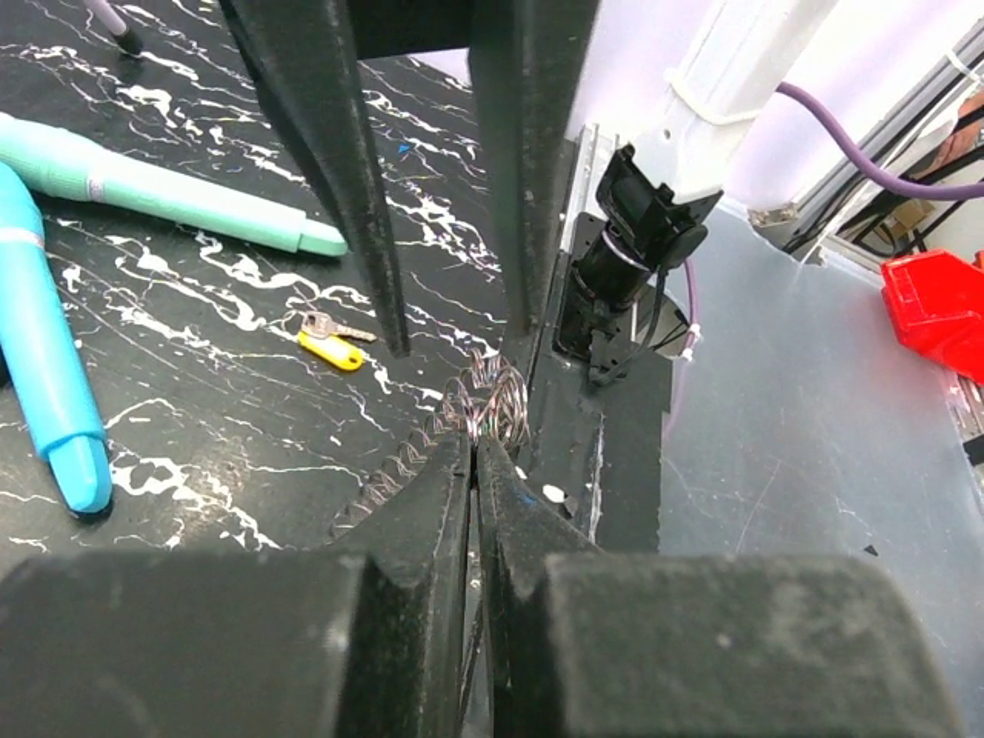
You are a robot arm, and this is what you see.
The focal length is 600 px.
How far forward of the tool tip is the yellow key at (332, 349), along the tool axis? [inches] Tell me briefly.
Looks like 8 inches.
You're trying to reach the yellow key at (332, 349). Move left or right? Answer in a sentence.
Pretty sure it's left.
